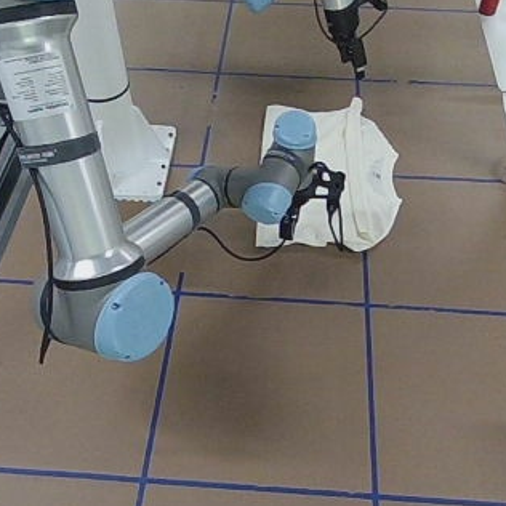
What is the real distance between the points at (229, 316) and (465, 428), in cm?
50.0
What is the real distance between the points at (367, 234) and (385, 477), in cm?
55.0
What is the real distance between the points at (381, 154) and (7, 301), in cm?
95.7
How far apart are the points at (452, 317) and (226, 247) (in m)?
0.505
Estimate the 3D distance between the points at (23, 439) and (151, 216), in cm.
46.6
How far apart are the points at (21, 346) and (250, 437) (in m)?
0.481
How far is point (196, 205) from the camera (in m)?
1.023
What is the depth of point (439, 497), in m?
1.003
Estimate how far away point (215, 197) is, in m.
1.054
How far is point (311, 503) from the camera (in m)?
0.996
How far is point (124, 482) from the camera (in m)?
1.016
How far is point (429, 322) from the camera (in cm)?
121.0
